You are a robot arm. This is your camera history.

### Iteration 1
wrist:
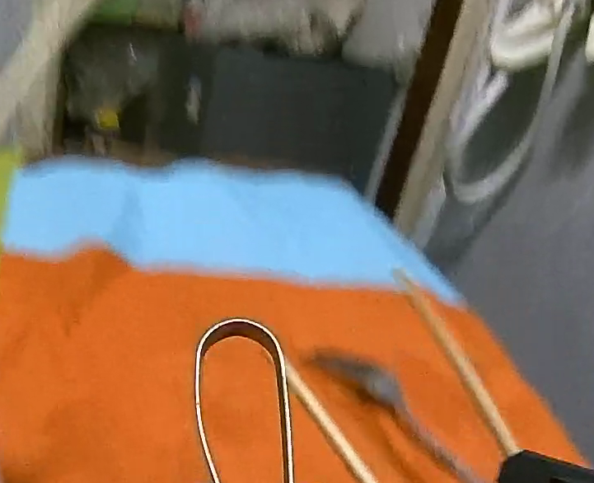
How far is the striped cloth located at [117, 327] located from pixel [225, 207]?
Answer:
0.183 m

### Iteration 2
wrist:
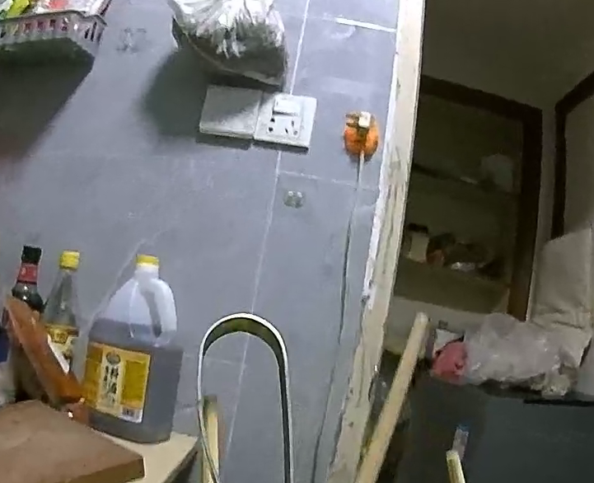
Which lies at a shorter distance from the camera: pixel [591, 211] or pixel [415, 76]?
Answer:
pixel [415, 76]
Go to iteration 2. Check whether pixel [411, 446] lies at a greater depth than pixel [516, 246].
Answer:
nope
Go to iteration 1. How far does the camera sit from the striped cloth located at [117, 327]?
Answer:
0.257 m
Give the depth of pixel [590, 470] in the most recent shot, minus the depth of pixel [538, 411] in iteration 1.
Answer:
0.765 m
